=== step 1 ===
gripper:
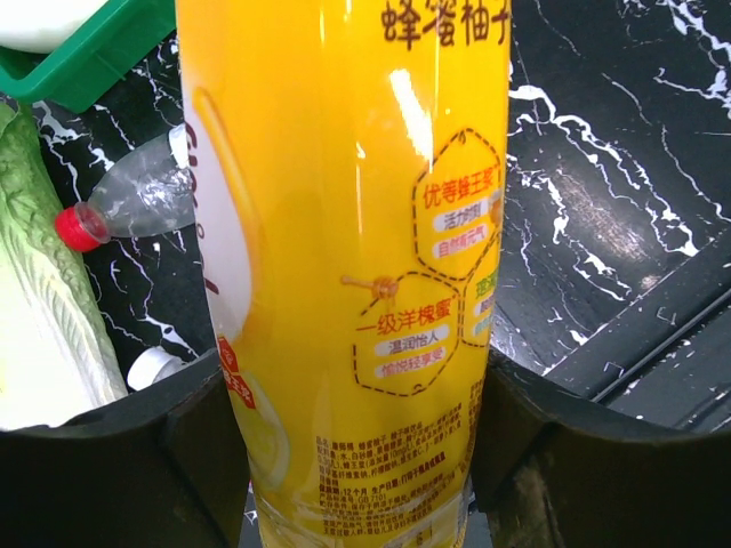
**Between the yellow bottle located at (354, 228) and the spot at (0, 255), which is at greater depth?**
It would be the spot at (0, 255).

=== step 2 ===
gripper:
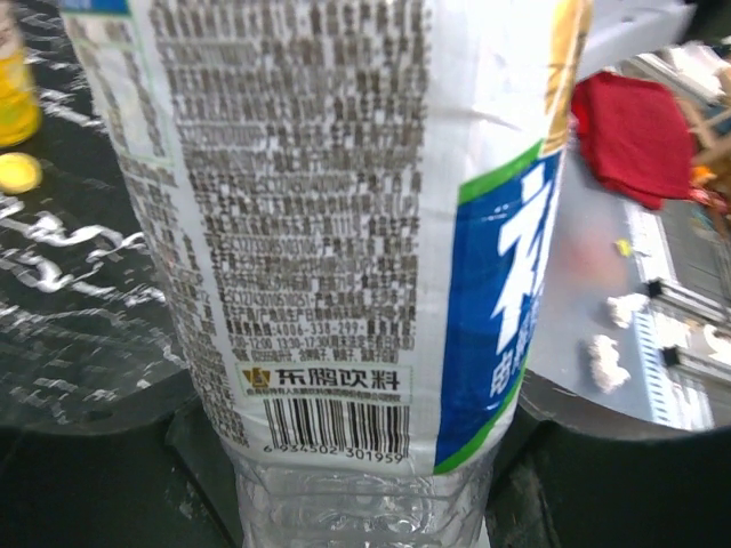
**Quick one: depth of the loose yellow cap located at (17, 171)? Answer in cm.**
36 cm.

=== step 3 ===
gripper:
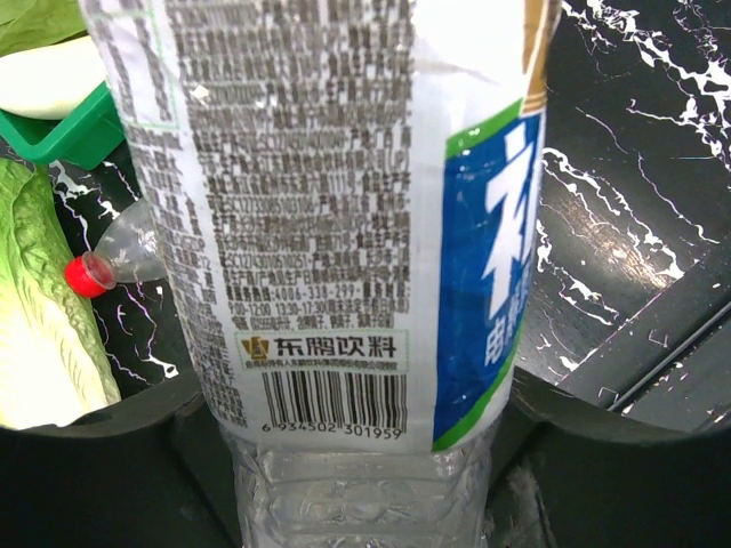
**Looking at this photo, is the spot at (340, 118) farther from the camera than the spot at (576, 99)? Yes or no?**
No

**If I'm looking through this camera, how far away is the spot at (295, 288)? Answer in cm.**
Roughly 6 cm from the viewpoint.

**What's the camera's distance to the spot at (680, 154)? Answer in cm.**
I'd estimate 34 cm.

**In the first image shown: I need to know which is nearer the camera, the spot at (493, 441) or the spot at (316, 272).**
Going with the spot at (316, 272).

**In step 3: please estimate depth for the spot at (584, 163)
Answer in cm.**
35 cm, roughly.

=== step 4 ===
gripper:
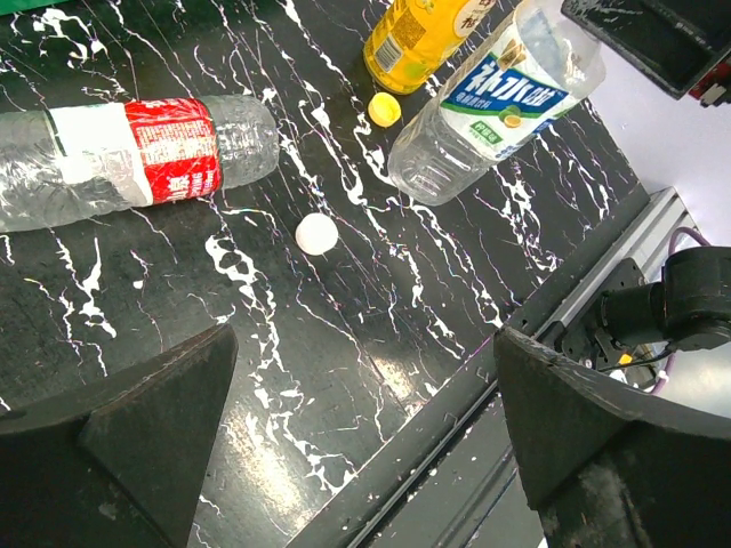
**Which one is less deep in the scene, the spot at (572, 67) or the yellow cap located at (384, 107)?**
The spot at (572, 67) is closer.

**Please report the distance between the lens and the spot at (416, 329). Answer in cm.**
39 cm, roughly.

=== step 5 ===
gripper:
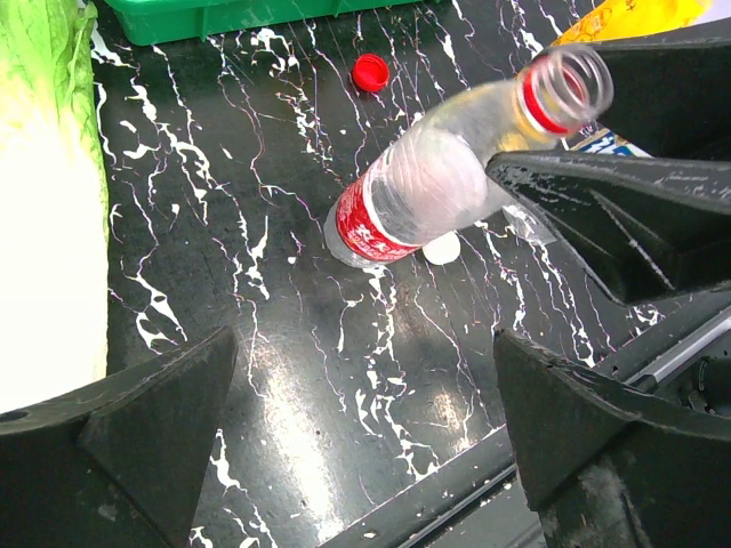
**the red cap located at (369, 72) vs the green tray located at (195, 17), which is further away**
Probably the red cap.

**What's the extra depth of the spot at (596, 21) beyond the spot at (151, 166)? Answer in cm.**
6 cm, approximately.

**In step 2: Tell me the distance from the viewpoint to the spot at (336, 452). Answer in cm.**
8 cm.

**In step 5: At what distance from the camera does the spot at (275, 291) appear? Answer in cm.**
It's 33 cm away.

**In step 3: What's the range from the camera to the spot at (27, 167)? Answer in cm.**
Maybe 36 cm.

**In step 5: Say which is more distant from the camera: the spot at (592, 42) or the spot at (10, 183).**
That's the spot at (10, 183).

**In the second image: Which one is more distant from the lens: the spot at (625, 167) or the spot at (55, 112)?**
The farther one is the spot at (625, 167).

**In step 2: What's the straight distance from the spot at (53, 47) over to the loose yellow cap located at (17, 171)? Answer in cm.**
Best guess: 15 cm.

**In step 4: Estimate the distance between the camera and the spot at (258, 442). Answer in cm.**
It's about 30 cm away.

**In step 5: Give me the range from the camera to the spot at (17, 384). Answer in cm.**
Depth: 20 cm.

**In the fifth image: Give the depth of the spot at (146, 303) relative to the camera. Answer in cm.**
It's about 30 cm away.

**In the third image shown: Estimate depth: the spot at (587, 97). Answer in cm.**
Roughly 36 cm from the viewpoint.

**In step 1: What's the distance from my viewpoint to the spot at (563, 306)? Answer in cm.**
About 33 cm from the camera.

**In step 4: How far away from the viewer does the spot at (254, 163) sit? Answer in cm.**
30 cm.

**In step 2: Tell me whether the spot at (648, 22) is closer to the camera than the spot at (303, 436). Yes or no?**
No

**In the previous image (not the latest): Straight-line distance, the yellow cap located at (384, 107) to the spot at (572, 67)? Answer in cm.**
I'd say 20 cm.

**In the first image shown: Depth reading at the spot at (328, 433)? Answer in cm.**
Looks like 8 cm.

